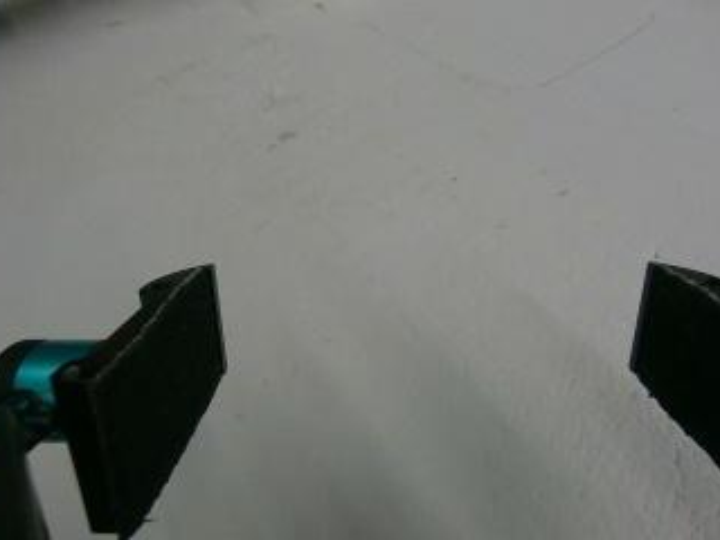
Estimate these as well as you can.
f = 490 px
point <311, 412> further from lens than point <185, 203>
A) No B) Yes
A) No
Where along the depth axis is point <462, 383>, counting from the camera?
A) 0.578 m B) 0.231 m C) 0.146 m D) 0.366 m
C) 0.146 m
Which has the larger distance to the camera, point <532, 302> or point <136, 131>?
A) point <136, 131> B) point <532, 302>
A) point <136, 131>
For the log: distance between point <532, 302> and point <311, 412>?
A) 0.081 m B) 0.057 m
A) 0.081 m
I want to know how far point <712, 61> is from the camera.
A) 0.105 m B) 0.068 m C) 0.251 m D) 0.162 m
C) 0.251 m
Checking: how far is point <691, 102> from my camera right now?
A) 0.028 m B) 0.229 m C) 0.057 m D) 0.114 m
B) 0.229 m
